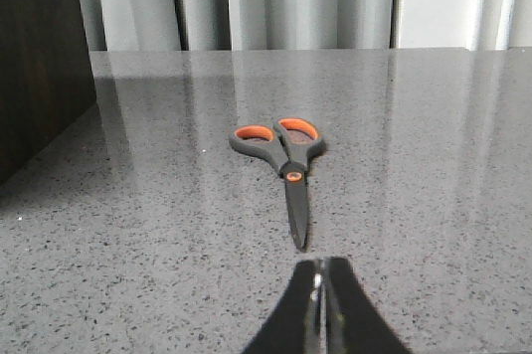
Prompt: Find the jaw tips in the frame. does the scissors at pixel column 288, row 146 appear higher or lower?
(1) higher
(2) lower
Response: (1)

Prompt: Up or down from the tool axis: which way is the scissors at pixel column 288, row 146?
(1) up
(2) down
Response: (2)

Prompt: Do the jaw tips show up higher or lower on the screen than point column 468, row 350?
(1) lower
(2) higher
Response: (2)

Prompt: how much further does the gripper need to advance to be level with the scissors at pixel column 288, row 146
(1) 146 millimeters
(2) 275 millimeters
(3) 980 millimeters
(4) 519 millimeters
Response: (2)

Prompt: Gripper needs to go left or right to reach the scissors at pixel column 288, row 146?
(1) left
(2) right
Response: (1)

